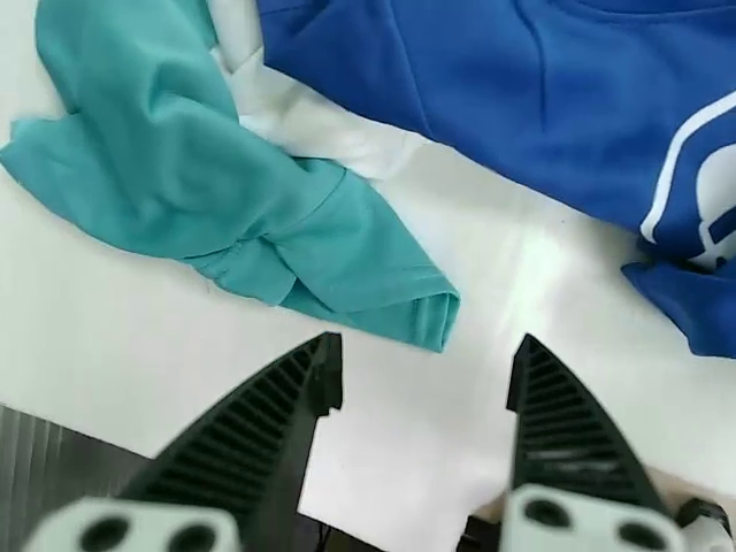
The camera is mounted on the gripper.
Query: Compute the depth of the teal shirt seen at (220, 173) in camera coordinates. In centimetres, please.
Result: 22.9
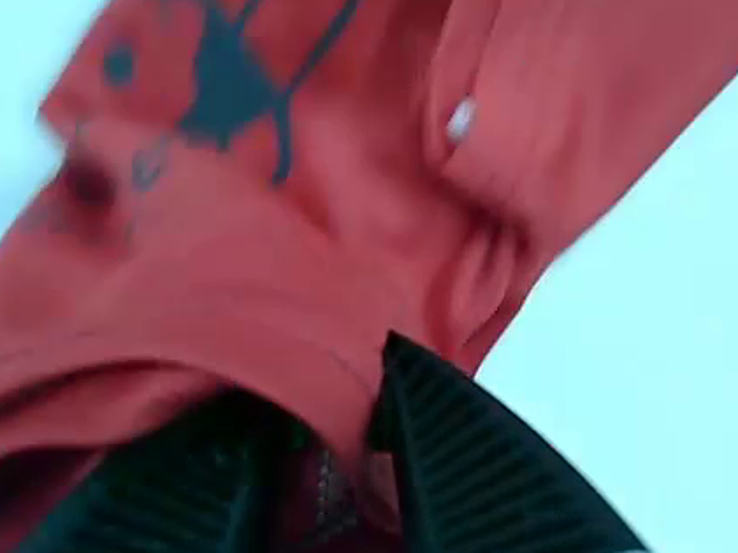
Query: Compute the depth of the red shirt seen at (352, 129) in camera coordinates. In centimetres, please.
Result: 20.2
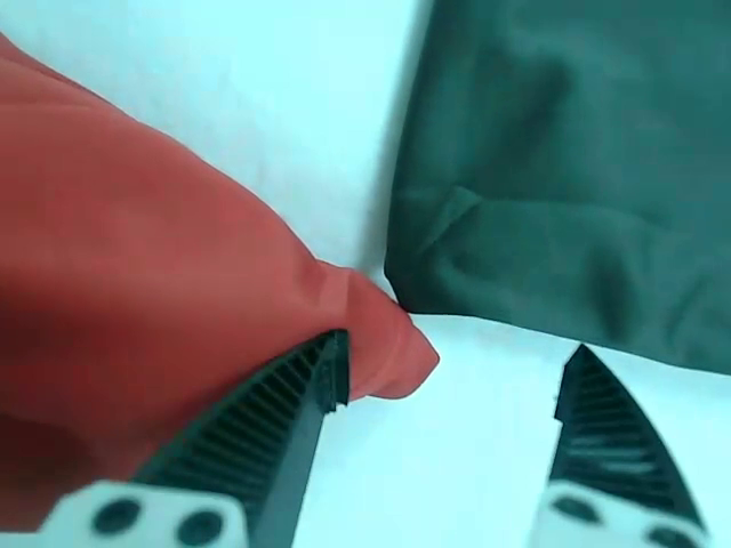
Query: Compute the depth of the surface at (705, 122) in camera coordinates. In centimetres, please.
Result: 15.5
